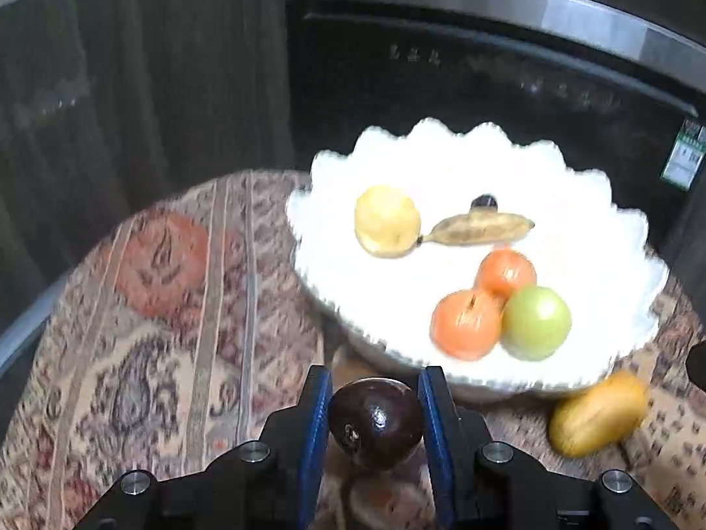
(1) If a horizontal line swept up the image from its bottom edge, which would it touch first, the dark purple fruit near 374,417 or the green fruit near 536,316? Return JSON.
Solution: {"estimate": "the dark purple fruit"}
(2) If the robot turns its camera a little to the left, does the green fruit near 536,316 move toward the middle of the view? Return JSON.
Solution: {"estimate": "no"}
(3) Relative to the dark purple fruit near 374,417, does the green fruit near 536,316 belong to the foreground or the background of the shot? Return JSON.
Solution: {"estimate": "the background"}
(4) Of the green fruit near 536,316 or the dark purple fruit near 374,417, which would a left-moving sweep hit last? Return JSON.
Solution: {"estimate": "the dark purple fruit"}
